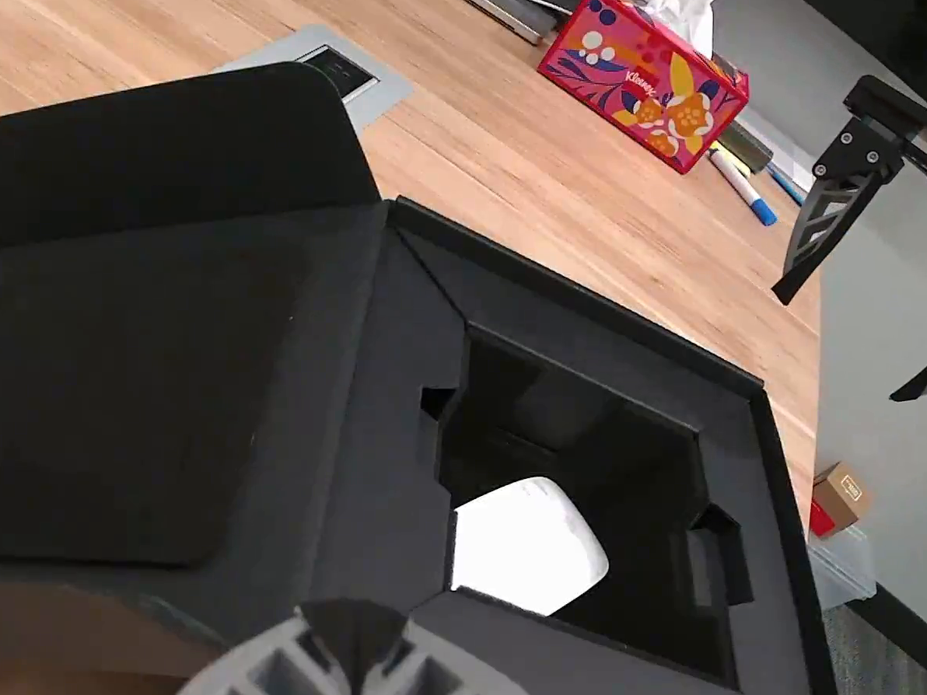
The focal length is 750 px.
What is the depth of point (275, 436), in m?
0.236
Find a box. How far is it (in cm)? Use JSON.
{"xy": [615, 61], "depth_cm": 85.7}
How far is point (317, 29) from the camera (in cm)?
72.5
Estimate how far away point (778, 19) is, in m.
1.097
